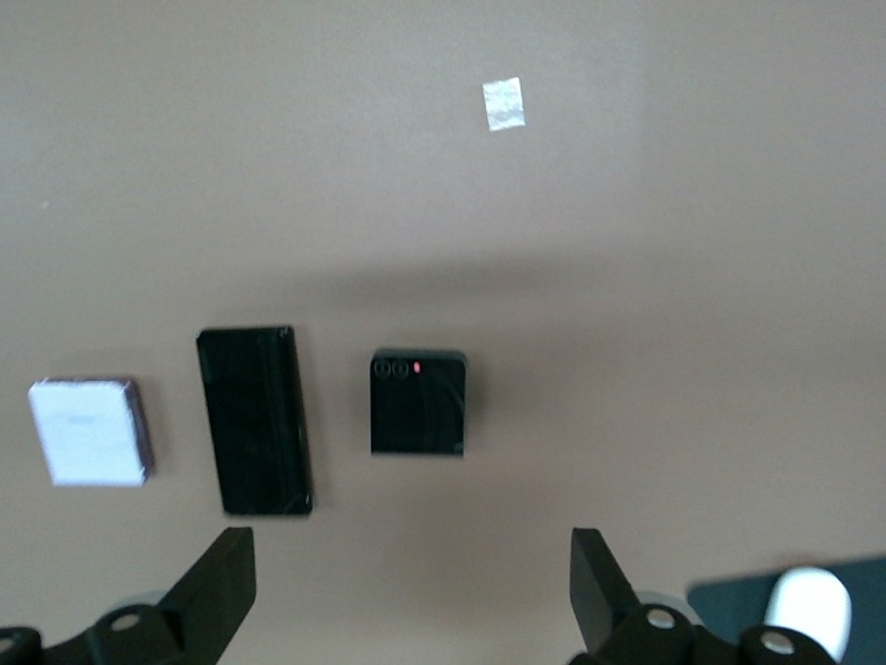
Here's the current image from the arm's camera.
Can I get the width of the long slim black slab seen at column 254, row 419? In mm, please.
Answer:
74 mm
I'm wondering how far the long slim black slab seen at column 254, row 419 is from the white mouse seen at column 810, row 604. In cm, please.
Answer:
48.2 cm
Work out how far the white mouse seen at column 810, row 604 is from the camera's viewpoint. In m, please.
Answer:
0.446 m
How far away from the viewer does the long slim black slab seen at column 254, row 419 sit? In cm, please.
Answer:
41.2 cm
